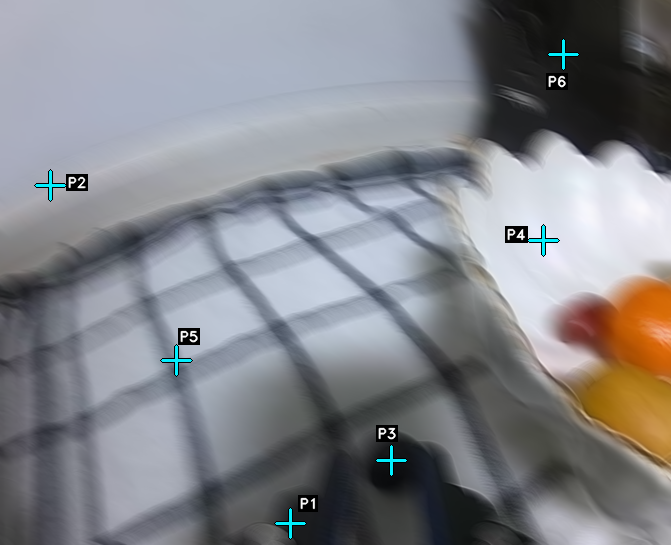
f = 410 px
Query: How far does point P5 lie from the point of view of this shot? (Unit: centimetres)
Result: 18 centimeters
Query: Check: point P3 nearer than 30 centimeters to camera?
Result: Yes
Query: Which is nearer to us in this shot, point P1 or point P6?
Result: Point P1
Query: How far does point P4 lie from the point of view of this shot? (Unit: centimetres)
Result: 21 centimeters
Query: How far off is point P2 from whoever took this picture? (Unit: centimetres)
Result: 28 centimeters
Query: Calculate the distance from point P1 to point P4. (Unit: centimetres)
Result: 19 centimeters
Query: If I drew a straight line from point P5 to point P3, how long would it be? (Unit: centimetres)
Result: 11 centimeters
